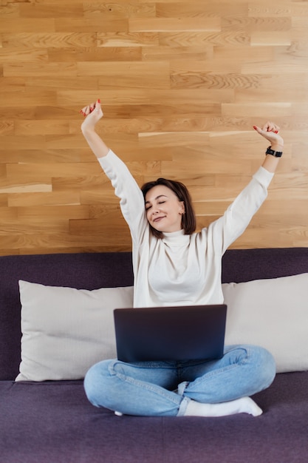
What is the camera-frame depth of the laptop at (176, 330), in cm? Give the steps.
Edges: (115, 336), (225, 331)
Real size across the line of sight: about 36.7 cm
Size in pixels = sqrt((225 - 115)^2 + (336 - 331)^2) = 110 px
Focal length: about 540 px
Distance from the camera = focal length * real size / size in pixels = 540 * 36.7 / 110 = 180.2 cm
